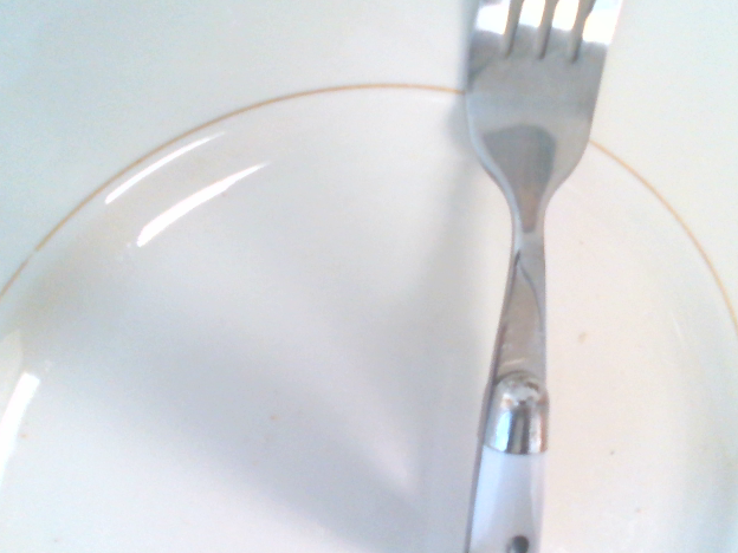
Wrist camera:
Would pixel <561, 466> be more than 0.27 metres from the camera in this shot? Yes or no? No.
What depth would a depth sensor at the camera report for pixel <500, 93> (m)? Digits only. 0.14
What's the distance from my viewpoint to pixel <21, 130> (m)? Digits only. 0.12
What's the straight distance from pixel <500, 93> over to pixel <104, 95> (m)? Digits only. 0.07
